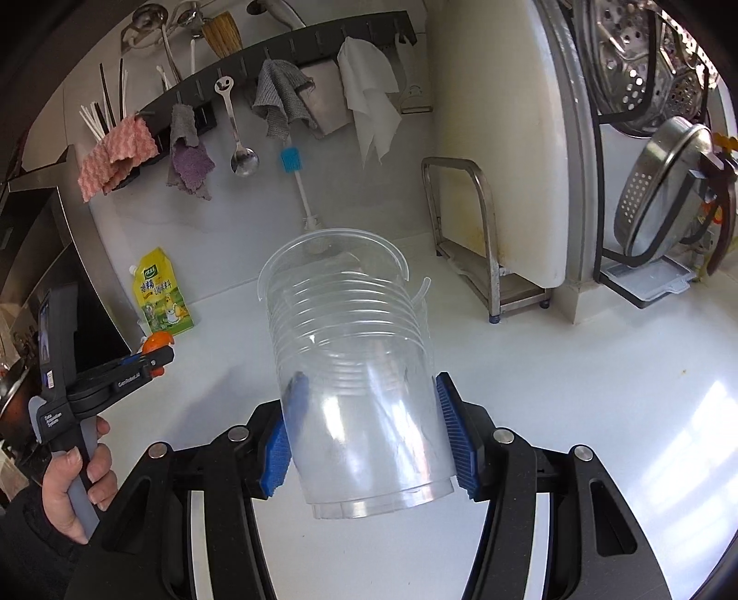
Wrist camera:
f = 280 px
How far does the spot at (319,376) lie from the point of view of this shot?
(A) 89 millimeters
(B) 173 millimeters
(C) 334 millimeters

A

Camera-to-spot at (367,120) range?
(A) 299 millimeters
(B) 142 millimeters

A

Estimate the camera's range to the spot at (389,226).
(A) 307 millimeters
(B) 206 millimeters
(C) 458 millimeters

C

For this photo, is the spot at (528,249) or the spot at (165,378) closer to the camera?
(A) the spot at (165,378)
(B) the spot at (528,249)

B

